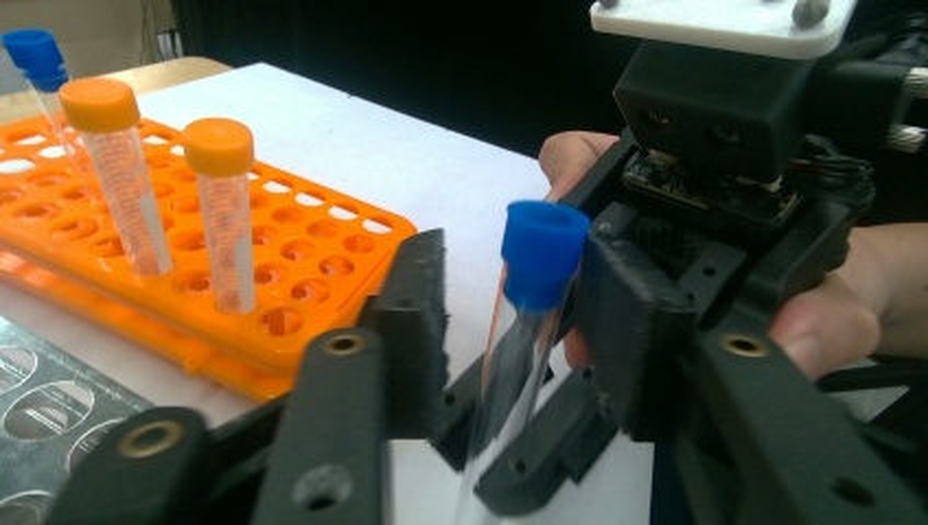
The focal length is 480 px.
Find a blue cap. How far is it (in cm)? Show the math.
Location: (546, 224)
Endpoints: (501, 249), (577, 262)
Apparent span = √((577 - 501)² + (262 - 249)²) = 77 px
Physical span ≈ 1.6 cm
Depth = focal length · physical span / apparent span = 480 · 1.6 / 77 = 10.0 cm
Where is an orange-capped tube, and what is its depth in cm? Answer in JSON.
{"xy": [217, 136], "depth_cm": 15.3}
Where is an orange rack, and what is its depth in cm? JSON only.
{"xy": [327, 239], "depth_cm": 25.4}
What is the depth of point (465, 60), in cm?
107.3
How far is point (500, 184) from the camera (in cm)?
44.5
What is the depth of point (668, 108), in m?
0.116
